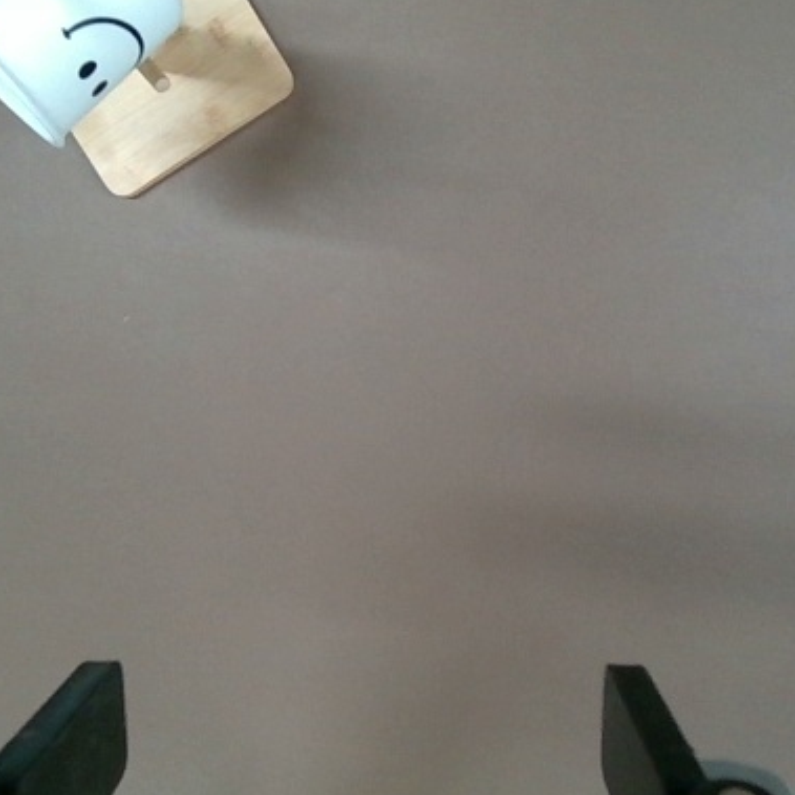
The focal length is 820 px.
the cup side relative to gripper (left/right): Left
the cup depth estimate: 12.8 in
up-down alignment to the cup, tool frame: Up 7.7 in
